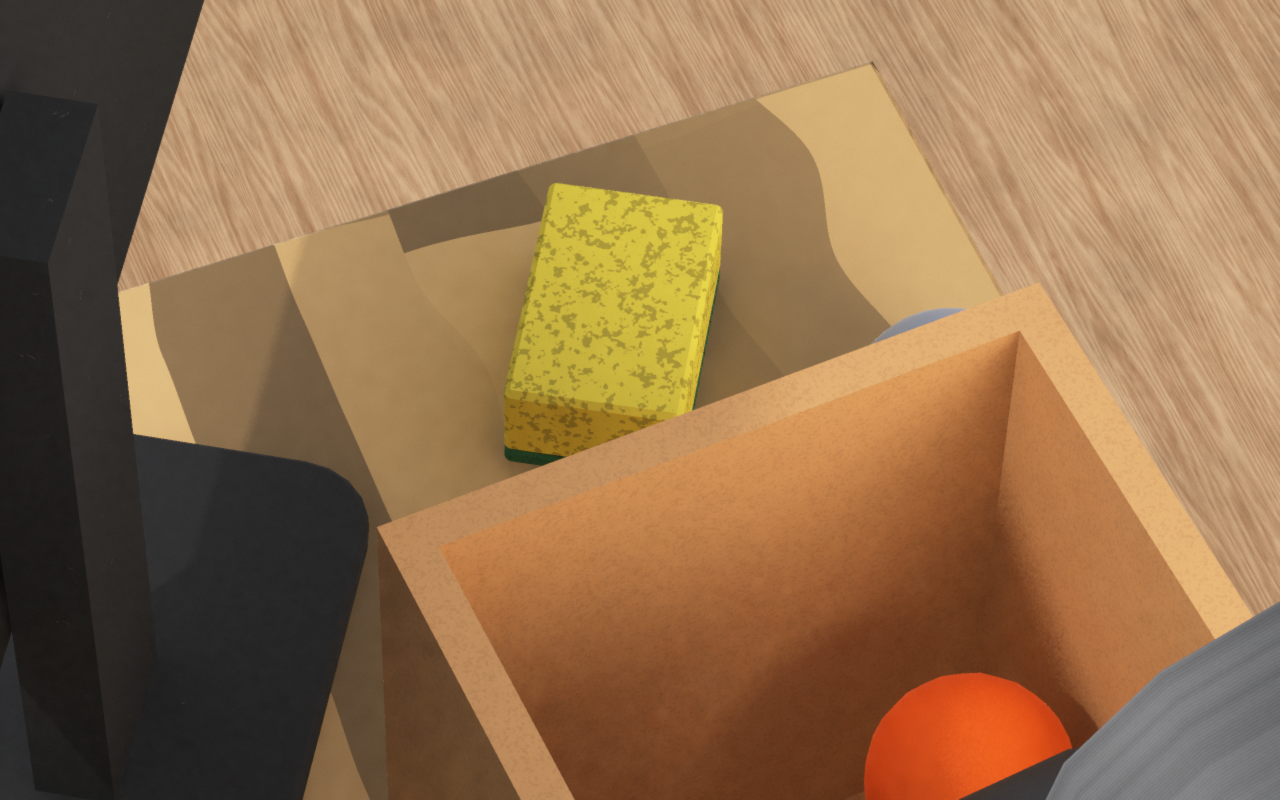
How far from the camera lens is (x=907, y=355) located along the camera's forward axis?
142.1cm

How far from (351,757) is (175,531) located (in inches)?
3.82

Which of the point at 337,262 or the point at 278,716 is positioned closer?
the point at 278,716

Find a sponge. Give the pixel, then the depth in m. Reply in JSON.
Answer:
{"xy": [610, 320], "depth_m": 1.655}

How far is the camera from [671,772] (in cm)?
153.0

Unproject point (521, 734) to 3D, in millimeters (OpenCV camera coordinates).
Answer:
(-31, 87, 1346)

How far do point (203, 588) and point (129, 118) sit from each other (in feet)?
0.510

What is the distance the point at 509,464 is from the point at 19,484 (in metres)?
0.257

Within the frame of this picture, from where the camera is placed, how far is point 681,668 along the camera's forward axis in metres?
1.486

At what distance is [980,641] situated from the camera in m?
1.552

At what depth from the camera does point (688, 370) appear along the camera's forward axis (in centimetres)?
164.5

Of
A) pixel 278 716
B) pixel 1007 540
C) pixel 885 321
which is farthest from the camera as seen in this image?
pixel 885 321

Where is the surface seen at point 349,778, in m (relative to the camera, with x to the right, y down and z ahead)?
(-0.090, 0.117, 1.596)

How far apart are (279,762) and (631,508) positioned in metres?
0.225

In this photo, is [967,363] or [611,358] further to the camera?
[611,358]

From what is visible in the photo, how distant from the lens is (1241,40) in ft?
9.349

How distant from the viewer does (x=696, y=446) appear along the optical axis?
1402 mm

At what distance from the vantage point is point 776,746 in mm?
1546
